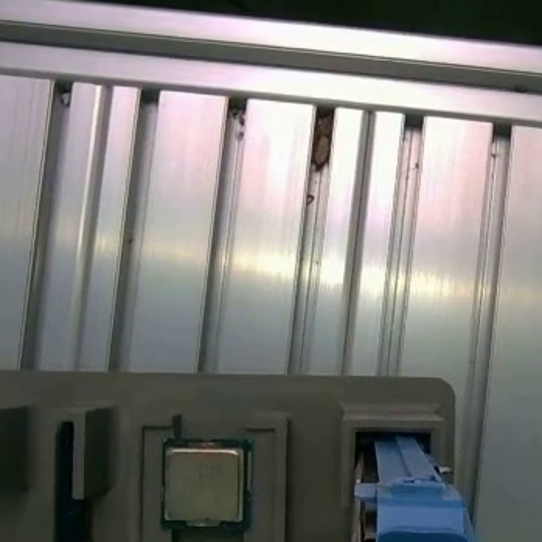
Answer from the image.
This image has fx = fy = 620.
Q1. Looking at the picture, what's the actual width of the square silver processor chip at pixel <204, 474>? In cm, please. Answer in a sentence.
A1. The estimated width of the square silver processor chip at pixel <204, 474> is 3.3 centimetres.

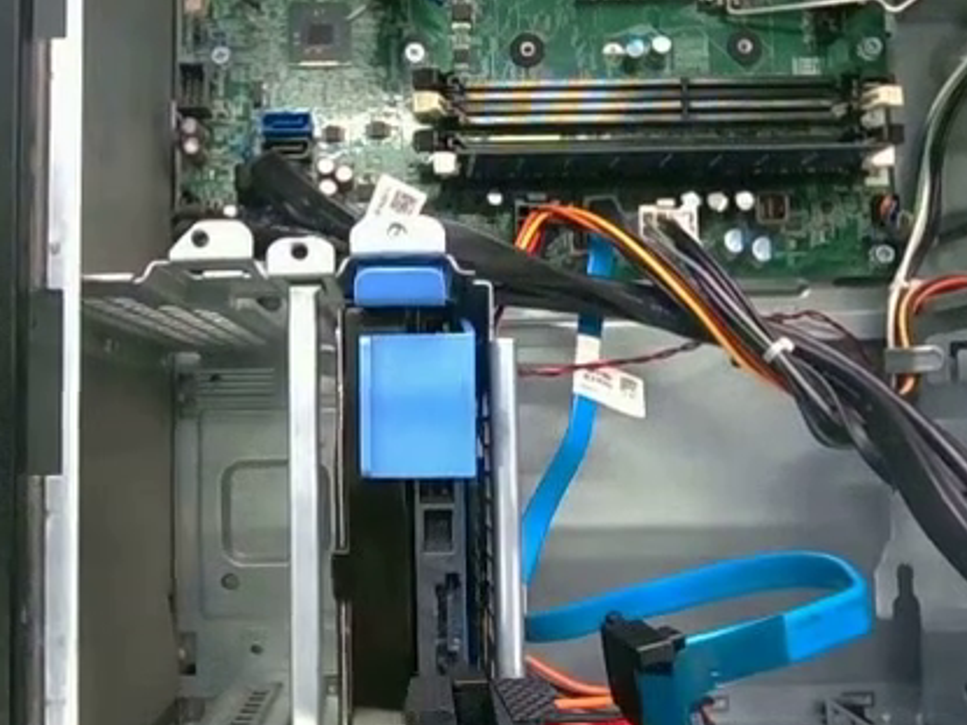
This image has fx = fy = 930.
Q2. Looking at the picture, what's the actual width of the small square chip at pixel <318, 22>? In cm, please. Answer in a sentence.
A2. The estimated width of the small square chip at pixel <318, 22> is 2.1 centimetres.

